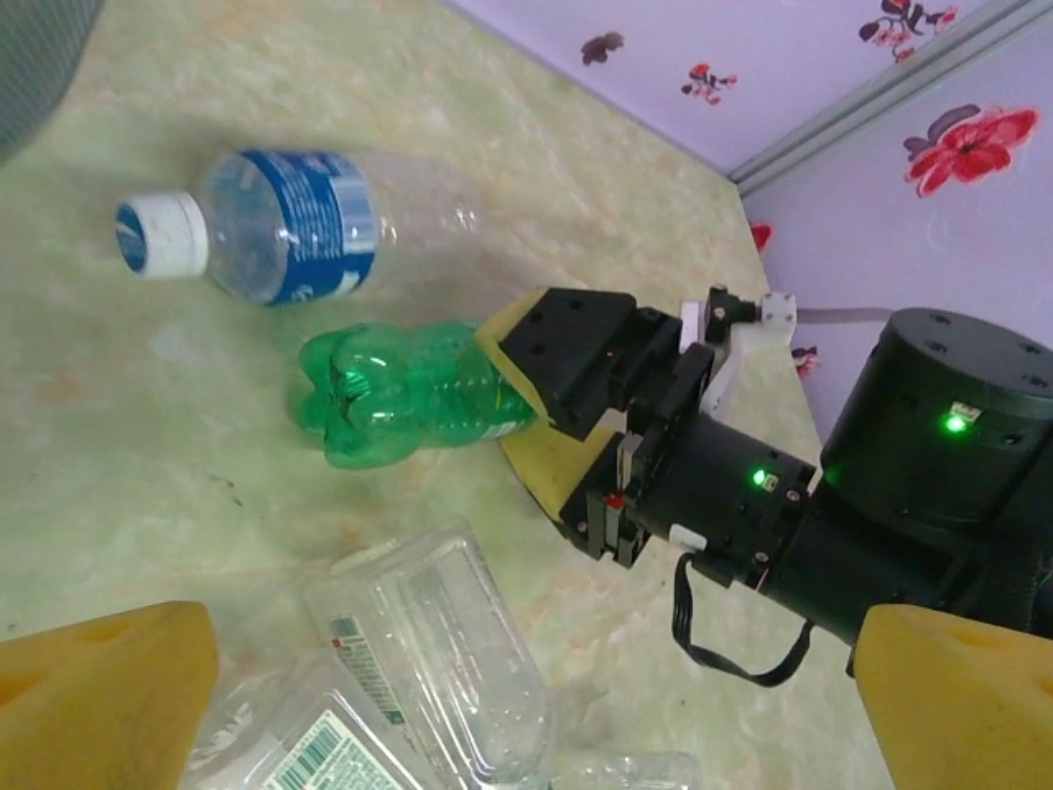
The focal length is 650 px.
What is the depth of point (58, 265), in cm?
24.1
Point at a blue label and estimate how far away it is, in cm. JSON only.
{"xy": [320, 188], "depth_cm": 25.4}
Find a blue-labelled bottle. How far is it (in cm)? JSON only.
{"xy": [283, 226], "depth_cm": 24.2}
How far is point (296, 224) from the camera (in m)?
0.245
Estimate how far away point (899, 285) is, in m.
0.706
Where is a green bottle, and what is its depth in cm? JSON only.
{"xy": [397, 394], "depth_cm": 26.6}
